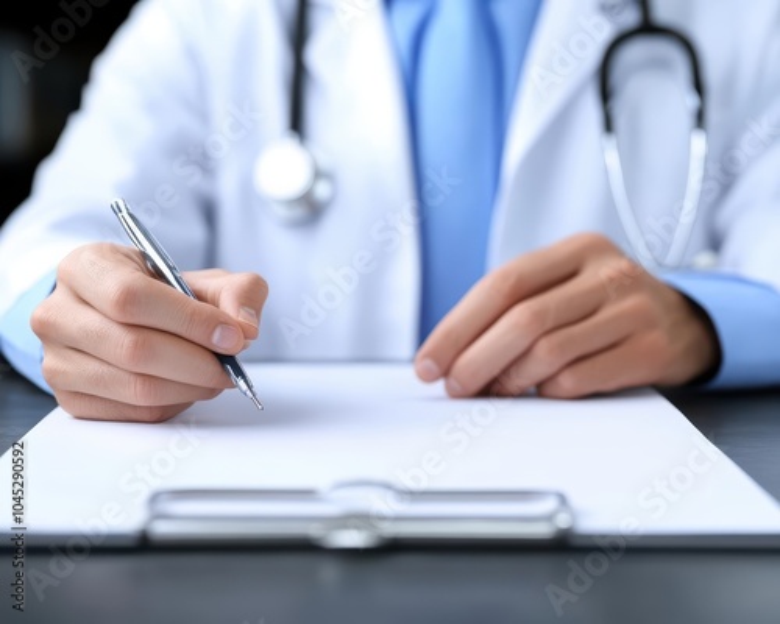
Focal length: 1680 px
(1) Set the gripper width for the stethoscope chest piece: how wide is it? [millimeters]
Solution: approx. 41 millimeters
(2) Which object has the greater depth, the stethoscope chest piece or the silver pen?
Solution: the stethoscope chest piece
